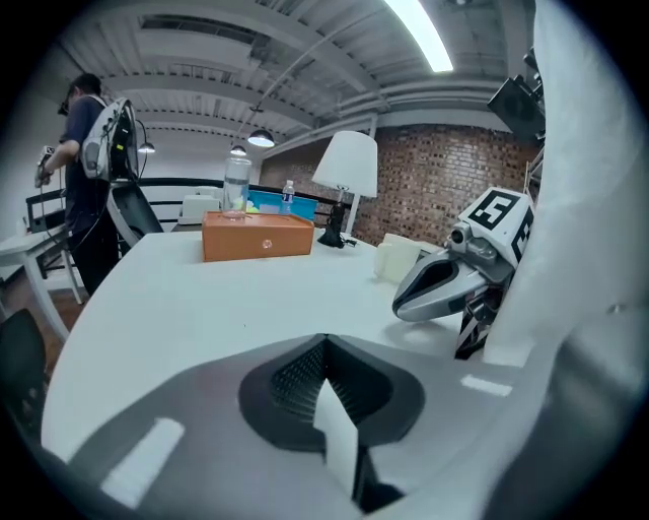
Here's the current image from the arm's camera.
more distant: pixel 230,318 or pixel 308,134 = pixel 308,134
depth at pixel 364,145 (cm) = 37.3
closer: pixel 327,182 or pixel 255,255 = pixel 255,255
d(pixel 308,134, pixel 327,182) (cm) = 393.1
